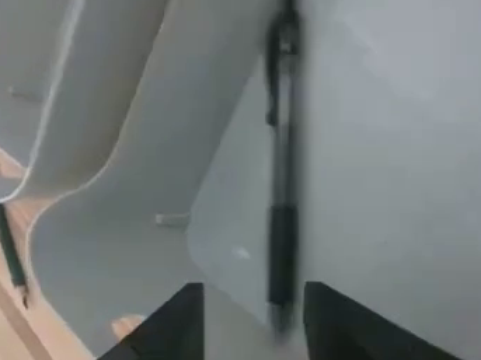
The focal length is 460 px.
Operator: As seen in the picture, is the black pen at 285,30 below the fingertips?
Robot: No
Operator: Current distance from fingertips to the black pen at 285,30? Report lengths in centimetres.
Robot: 12.3 centimetres
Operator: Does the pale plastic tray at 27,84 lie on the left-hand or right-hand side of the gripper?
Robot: Left
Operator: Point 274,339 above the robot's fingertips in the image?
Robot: No
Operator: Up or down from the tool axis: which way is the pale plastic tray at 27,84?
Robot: Up
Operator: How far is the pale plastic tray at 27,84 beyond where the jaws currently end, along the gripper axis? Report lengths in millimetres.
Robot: 196 millimetres
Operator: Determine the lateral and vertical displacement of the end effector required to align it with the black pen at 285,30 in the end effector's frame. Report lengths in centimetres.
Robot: 2.0 centimetres right, then 6.3 centimetres up
